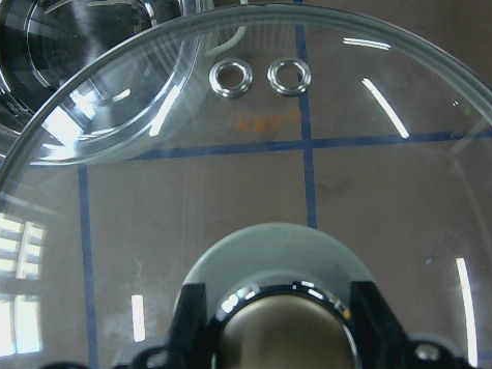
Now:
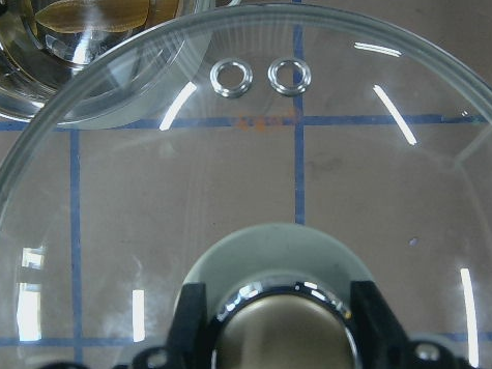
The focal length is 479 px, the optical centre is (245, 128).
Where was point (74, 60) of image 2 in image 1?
hidden
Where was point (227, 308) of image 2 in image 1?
moved
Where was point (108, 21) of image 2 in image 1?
hidden
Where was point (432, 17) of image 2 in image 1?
[436, 34]
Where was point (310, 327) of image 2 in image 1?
moved
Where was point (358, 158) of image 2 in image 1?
[370, 180]
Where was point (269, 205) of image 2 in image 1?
hidden
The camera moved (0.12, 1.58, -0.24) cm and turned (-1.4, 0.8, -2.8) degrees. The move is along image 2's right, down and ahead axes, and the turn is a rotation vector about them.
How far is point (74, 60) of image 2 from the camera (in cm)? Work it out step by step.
In image 1: hidden, so can't triangulate
Estimated depth ≈ 47.1 cm
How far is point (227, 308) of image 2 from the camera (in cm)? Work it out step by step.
In image 1: it moved, so can't triangulate
Estimated depth ≈ 13.7 cm
